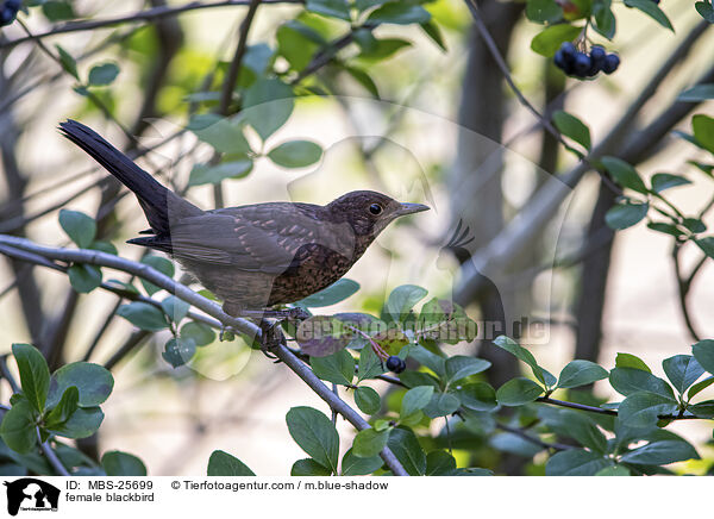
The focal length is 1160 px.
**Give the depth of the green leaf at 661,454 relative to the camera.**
69.8 centimetres

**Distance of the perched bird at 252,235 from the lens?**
71.2 centimetres

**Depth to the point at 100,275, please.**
84.6 centimetres

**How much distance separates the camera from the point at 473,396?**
76.7 centimetres

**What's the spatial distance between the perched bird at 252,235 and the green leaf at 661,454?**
27.9 centimetres

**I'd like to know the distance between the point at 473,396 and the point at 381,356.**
8.1 centimetres

